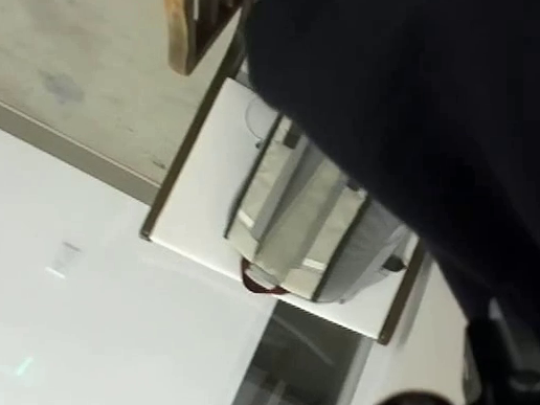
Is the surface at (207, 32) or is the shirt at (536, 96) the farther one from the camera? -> the surface at (207, 32)
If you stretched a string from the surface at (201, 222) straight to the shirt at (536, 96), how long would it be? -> approximately 3.9 feet
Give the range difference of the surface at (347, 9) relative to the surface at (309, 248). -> approximately -3.5 feet
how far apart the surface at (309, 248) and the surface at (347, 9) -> approximately 3.6 feet
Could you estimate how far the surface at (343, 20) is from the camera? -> approximately 0.6 feet
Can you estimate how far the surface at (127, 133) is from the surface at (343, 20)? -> approximately 10.0 feet
